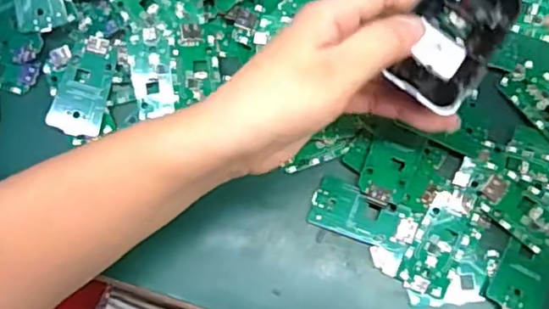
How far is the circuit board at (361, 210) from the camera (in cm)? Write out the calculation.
Opposite edges: (312, 196), (414, 235)
Real size ≈ 6.7 cm
Size in the image = √((414 − 312)² + (235 − 196)²) = 109 px
Focal length ≈ 580 px
Distance = focal length × real size ÷ size in the image = 580 × 6.7 ÷ 109 = 35.7 cm
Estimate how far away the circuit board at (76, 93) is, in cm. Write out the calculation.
Opposite edges: (95, 36), (69, 135)
Real size ≈ 6.5 cm
Size in the image = √((95 − 69)² + (135 − 36)²) = 102 px
Distance = focal length × real size ÷ size in the image = 580 × 6.5 ÷ 102 = 37.0 cm
